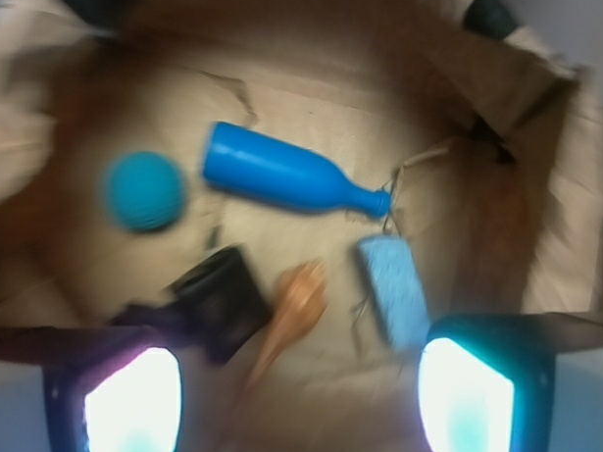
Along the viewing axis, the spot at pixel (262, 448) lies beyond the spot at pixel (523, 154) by 0.035 m.
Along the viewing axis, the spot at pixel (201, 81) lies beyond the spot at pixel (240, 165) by 0.027 m.
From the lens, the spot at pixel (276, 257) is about 0.196 m away.
